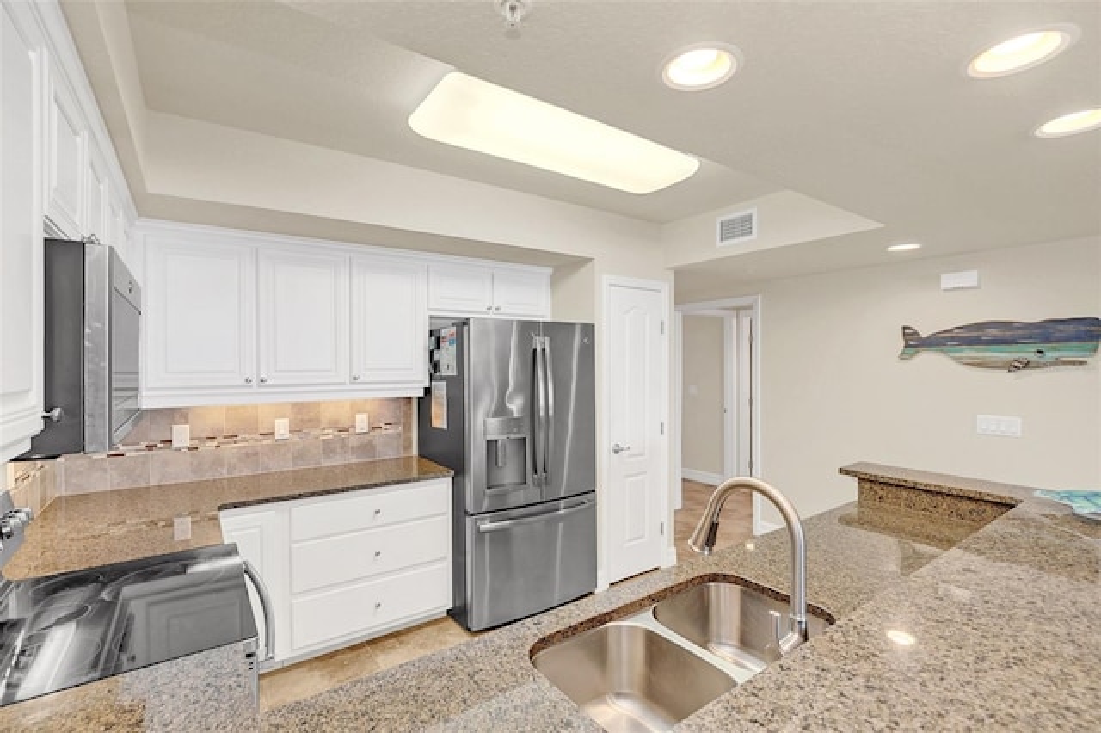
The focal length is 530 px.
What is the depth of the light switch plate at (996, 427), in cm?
317.2
